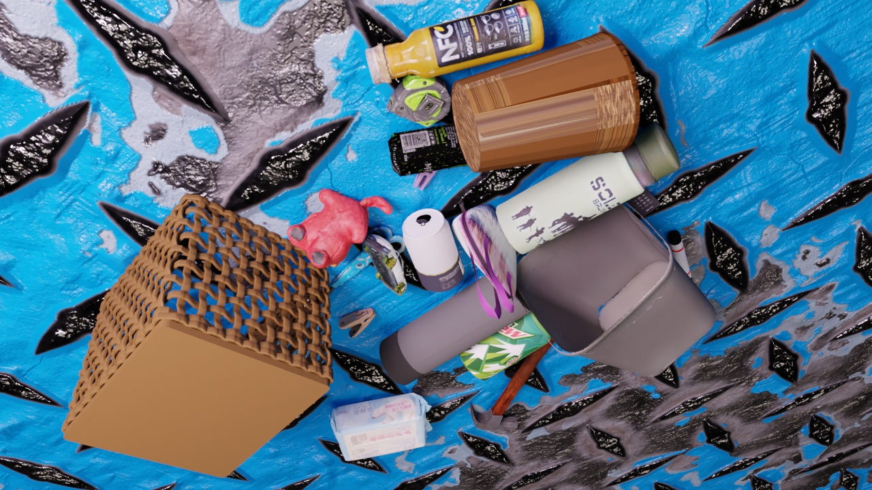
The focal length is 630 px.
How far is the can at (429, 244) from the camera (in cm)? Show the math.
Edges: (417, 210), (450, 289)
True size ≈ 11.8 cm
Size in the image = √((450 − 417)² + (289 − 210)²) = 86 px
Depth = focal length × true size ÷ size in the image = 630 × 11.8 ÷ 86 = 86.4 cm
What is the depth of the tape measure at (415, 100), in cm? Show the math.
Edges: (395, 88), (450, 110)
True size ≈ 6.8 cm
Size in the image = √((450 − 395)² + (110 − 88)²) = 59 px
Depth = focal length × true size ÷ size in the image = 630 × 6.8 ÷ 59 = 72.6 cm
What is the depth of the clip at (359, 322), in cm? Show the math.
Edges: (349, 335), (374, 310)
True size ≈ 5.5 cm
Size in the image = √((374 − 349)² + (335 − 310)²) = 35 px
Depth = focal length × true size ÷ size in the image = 630 × 5.5 ÷ 35 = 99.0 cm
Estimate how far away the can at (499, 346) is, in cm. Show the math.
Edges: (468, 370), (542, 325)
True size ≈ 13.9 cm
Size in the image = √((542 − 468)² + (370 − 325)²) = 87 px
Depth = focal length × true size ÷ size in the image = 630 × 13.9 ÷ 87 = 100.7 cm
